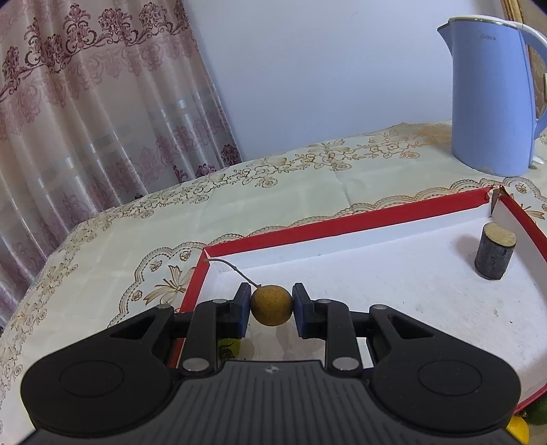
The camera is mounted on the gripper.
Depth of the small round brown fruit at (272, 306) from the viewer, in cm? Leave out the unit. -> 12.3
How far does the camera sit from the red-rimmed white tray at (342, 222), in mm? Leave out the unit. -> 227
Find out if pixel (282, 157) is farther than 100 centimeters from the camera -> Nope.
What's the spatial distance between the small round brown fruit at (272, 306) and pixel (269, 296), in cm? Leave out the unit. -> 0.5
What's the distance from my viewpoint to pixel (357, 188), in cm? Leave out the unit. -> 31.9
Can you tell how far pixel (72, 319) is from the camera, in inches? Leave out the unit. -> 10.3
